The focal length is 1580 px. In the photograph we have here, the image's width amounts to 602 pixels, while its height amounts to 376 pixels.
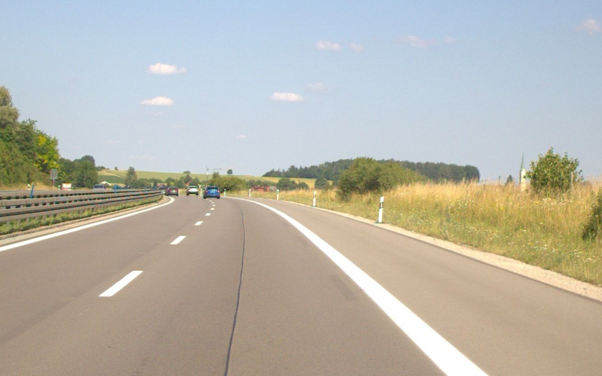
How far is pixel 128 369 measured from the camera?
12679 mm

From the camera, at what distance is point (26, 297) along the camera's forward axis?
20345 millimetres

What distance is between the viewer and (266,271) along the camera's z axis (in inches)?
1044

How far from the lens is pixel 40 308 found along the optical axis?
1861 centimetres

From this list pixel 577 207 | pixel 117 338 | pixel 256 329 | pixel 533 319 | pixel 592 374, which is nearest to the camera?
pixel 592 374

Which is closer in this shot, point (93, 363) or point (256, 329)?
point (93, 363)

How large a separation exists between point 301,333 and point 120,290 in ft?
20.2

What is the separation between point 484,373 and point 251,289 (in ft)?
31.4

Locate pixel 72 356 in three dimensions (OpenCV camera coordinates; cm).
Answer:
(-196, 144, 1356)

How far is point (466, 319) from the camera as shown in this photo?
17.8 meters

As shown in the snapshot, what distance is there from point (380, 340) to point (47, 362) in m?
3.50

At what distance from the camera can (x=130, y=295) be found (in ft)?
67.5

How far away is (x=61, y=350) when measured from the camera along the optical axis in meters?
14.0

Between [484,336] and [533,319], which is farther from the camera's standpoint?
[533,319]

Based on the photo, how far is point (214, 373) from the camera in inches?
491

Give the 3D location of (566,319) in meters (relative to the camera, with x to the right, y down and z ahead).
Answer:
(3.00, 1.49, 17.96)

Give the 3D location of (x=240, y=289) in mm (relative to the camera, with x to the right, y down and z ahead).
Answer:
(-840, 1415, 22072)

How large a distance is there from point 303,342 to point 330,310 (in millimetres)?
3777

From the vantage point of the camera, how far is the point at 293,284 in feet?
76.4

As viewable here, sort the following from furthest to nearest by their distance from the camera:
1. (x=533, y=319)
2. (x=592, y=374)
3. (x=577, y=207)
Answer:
1. (x=577, y=207)
2. (x=533, y=319)
3. (x=592, y=374)

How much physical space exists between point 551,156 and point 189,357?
39.8 metres

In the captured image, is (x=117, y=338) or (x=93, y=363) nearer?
(x=93, y=363)

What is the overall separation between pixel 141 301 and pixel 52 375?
24.2 ft
